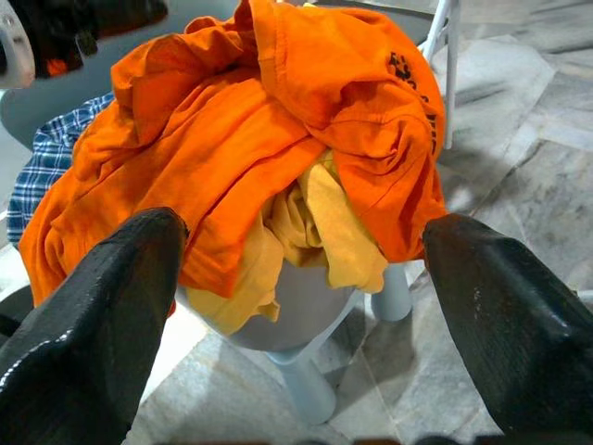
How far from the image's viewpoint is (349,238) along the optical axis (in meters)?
0.26

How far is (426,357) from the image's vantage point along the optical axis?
752 mm

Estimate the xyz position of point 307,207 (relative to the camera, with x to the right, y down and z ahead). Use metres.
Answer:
(0.006, -0.008, 0.260)

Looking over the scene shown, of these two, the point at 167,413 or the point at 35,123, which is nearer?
the point at 35,123

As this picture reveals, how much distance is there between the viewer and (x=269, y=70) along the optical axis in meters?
0.25

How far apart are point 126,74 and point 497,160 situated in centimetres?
101.4

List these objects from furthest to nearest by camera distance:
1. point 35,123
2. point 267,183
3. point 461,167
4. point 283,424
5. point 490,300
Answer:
1. point 461,167
2. point 283,424
3. point 35,123
4. point 267,183
5. point 490,300

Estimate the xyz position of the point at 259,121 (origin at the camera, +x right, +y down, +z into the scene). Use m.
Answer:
(-0.027, -0.068, 0.262)

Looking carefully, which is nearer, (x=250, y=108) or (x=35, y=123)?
(x=250, y=108)

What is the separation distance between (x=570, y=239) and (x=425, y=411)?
0.52 meters

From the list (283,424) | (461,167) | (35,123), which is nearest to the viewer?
(35,123)

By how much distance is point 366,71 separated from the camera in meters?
0.24

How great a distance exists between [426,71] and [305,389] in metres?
0.52

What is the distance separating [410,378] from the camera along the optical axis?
73.3 cm

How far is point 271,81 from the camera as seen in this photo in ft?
0.82

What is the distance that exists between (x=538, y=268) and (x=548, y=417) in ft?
0.08

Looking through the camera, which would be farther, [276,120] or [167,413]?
[167,413]

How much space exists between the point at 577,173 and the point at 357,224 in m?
0.98

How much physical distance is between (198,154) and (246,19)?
0.11 meters

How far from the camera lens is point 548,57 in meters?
1.26

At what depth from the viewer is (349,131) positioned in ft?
0.81

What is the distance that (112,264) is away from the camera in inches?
2.64

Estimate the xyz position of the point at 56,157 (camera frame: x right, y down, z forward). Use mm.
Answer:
(-234, -60, 360)
